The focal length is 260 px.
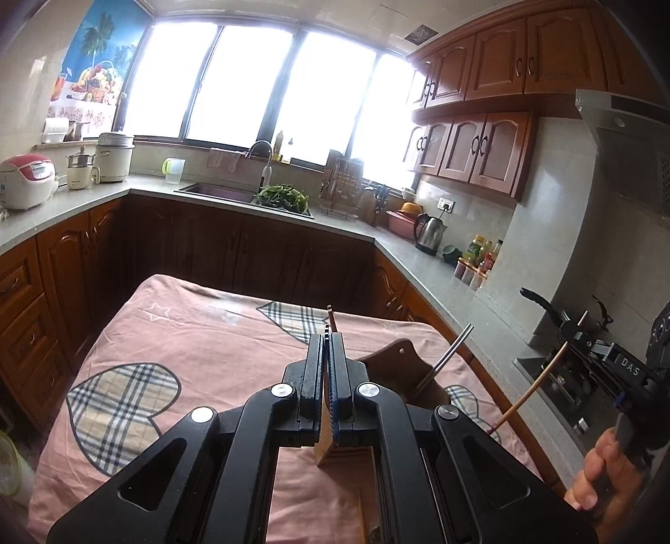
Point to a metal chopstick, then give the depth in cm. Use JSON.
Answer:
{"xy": [449, 354], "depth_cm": 31.3}

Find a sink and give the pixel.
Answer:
[235,193]

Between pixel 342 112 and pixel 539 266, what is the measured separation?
1790mm

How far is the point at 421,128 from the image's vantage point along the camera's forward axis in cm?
156.3

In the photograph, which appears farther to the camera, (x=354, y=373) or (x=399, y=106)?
(x=399, y=106)

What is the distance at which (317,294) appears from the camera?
1547 mm

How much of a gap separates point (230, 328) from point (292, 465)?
29.8cm

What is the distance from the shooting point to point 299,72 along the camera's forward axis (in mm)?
1592

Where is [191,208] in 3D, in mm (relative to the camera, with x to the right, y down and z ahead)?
(-686, -349, 1204)

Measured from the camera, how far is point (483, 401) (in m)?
0.453

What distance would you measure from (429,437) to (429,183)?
7.202 ft

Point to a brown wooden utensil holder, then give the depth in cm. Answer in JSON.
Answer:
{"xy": [398, 368], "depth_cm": 30.2}

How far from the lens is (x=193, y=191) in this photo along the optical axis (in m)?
1.418

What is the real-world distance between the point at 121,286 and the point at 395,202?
6.620 feet

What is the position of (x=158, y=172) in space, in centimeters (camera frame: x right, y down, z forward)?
(-123.1, -76.8, 155.5)

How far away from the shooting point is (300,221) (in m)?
1.334

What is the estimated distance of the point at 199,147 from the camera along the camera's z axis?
1556 mm

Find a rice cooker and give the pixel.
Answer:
(27, 180)

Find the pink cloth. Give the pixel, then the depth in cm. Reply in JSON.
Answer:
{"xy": [201, 335], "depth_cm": 44.2}

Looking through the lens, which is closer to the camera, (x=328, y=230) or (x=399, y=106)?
(x=328, y=230)

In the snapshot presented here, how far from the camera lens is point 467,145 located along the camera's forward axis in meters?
1.105

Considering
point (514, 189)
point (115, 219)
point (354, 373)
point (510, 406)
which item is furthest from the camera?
point (115, 219)

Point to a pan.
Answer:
[561, 318]
